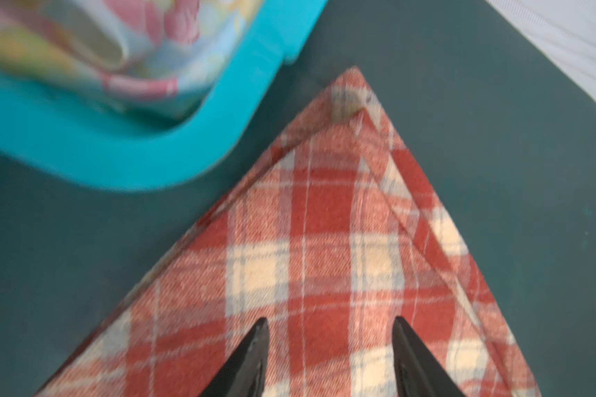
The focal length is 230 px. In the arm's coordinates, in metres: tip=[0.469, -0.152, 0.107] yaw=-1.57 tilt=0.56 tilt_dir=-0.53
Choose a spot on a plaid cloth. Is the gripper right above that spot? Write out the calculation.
Plaid cloth: pixel (329, 247)
Where the gripper would land: (293, 274)
Offset right in the image: about 0.030 m
Offset up in the image: about 0.018 m
Image right, in the arm's axes = (cos(yaw), sin(yaw)) = (cos(-1.57), sin(-1.57)) = (0.001, -1.000)
Image up, in the arm's axes = (-sin(yaw), cos(yaw)) = (1.000, 0.001)
Move = offset right * image right + offset up * image up = 0.030 * (0.001, -1.000) + 0.018 * (1.000, 0.001) = (0.018, -0.030) m
Goal = tip + move = (0.469, -0.152) + (0.018, -0.030) = (0.487, -0.182) m
Length of the move = sqrt(0.018^2 + (-0.030)^2) = 0.035 m
Lined up (within 0.02 m)? 0.035 >= 0.02, so no
